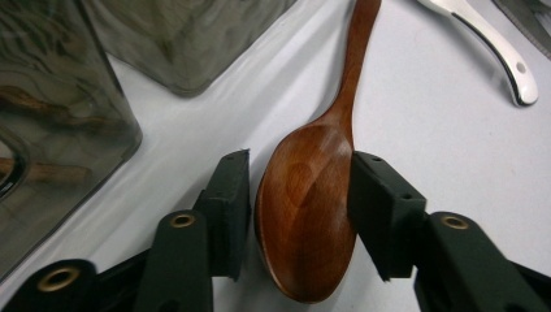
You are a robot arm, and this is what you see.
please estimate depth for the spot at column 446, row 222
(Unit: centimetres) ~6.3 centimetres
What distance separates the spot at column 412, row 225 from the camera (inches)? ~2.6 inches
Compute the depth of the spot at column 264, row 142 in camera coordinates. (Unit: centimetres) ~12.3 centimetres
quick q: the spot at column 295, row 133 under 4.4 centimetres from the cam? No
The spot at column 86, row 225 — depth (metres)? ~0.098 metres
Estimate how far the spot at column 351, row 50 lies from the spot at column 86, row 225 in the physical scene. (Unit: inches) ~5.6 inches
